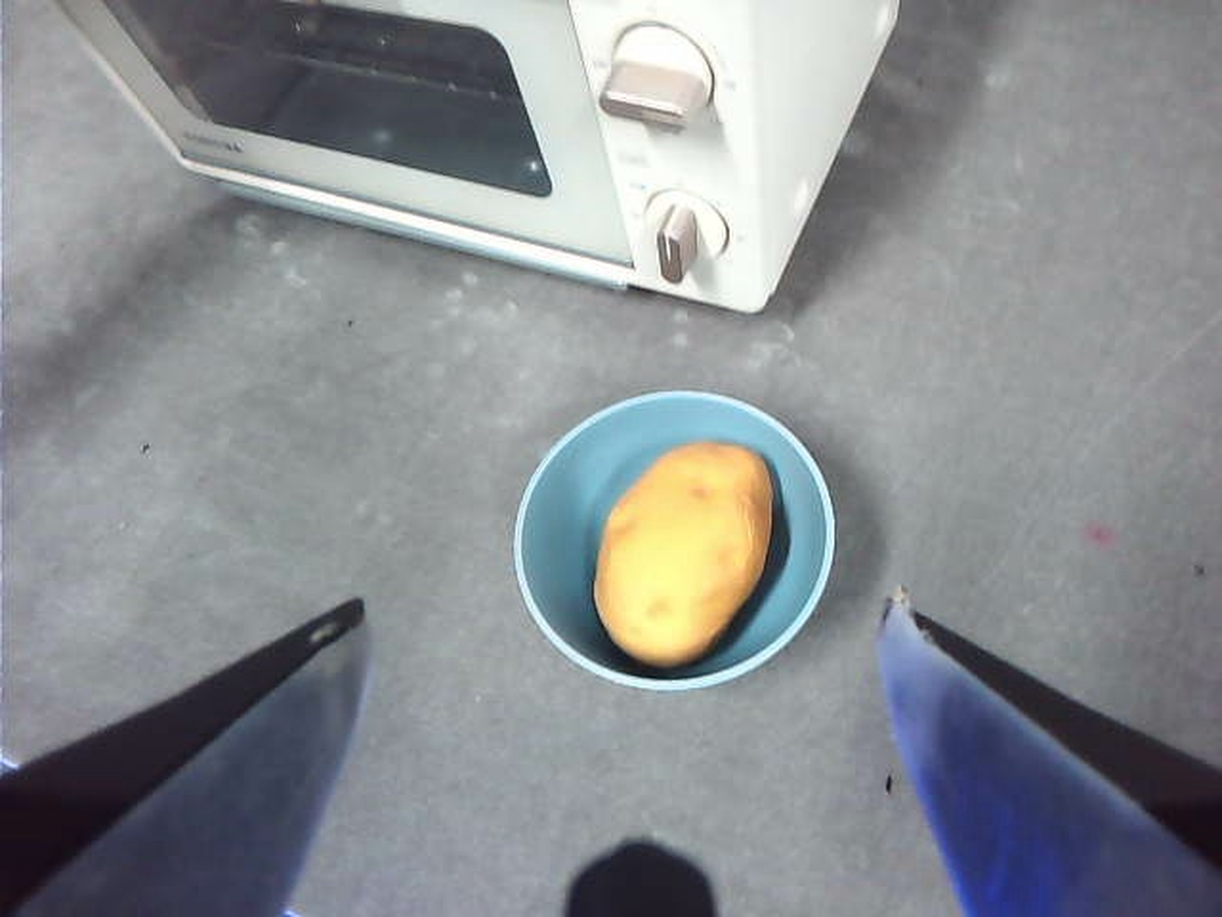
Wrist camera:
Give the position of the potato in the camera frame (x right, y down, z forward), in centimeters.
2.4, 2.8, 32.1

